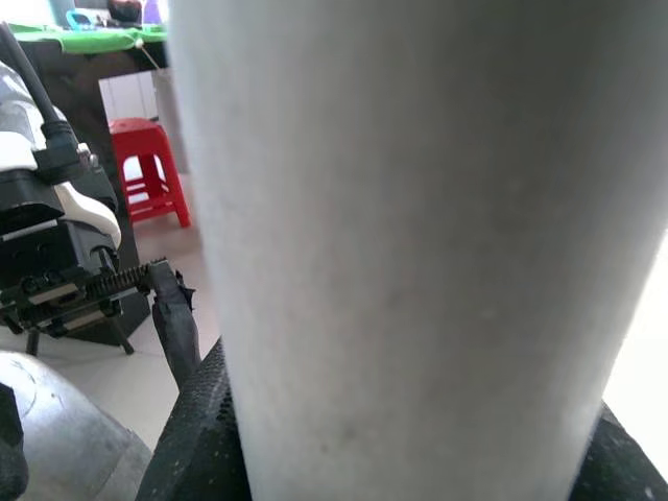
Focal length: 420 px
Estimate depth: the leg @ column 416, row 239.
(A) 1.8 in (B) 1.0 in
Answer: A
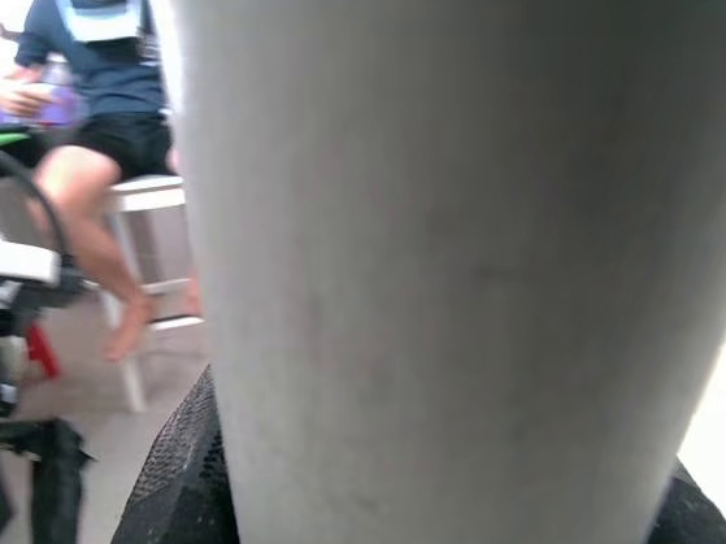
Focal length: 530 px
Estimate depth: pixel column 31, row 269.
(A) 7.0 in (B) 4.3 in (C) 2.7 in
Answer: A
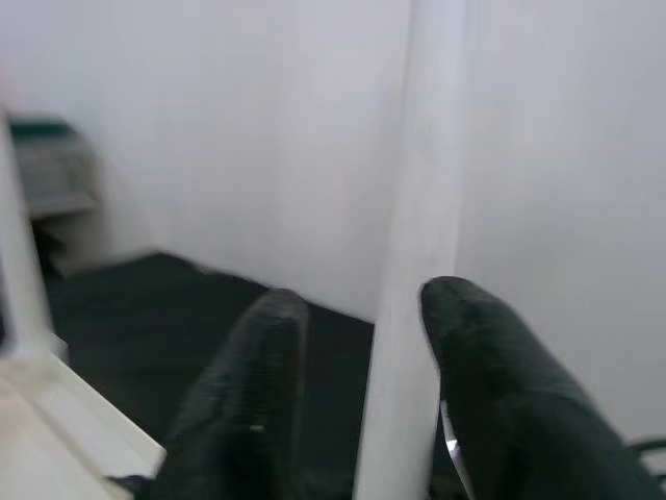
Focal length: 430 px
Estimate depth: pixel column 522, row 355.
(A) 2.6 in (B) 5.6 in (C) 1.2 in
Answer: A
